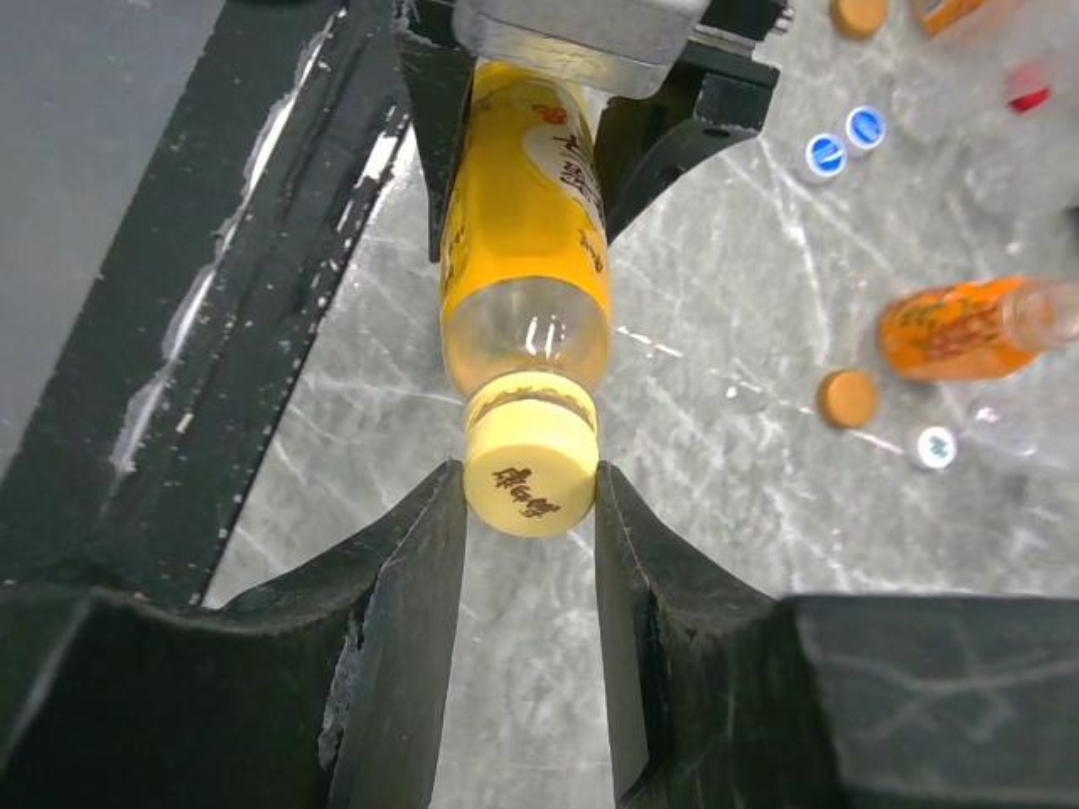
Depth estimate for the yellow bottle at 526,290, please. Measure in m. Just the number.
0.164

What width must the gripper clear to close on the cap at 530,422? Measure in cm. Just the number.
2.8

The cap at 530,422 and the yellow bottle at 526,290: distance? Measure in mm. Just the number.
40

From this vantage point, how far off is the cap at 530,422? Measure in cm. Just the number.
13.9

